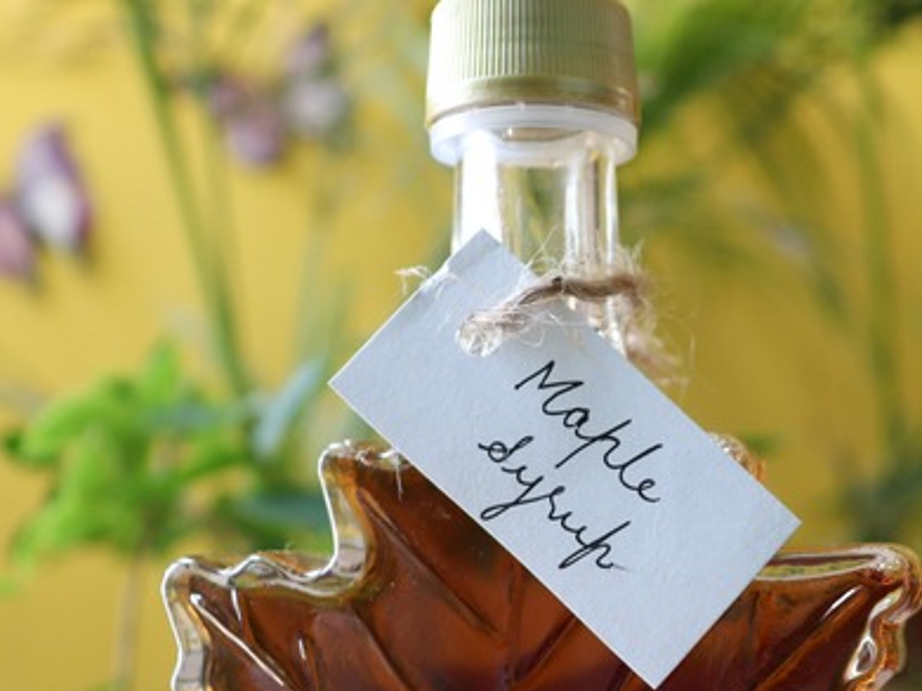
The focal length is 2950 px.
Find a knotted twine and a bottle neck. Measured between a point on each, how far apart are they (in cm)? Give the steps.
Knotted twine: at (585, 293), depth ~ 39.7 cm
Bottle neck: at (541, 189), depth ~ 41.6 cm
Gap in the image plane ~ 1.8 cm
Depth gap = 41.6 - 39.7 = 1.9 cm
Distance = sqrt(gap in the image plane**2 + depth gap**2) = sqrt(1.8**2 + 1.9**2) = 2.6 cm
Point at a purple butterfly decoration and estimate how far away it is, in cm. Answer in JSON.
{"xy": [17, 208], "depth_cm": 135.2}
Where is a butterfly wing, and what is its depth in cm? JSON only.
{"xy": [53, 192], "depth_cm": 135.2}
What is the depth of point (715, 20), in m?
0.896
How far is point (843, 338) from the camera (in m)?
1.371
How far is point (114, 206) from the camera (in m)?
1.366
